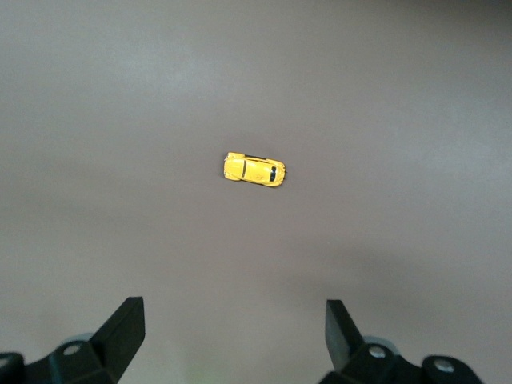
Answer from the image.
Looking down the gripper's axis, the fingertips are behind the car by 0.377 m.
To point straight at the car, the robot's hand shifts in its camera picture up.
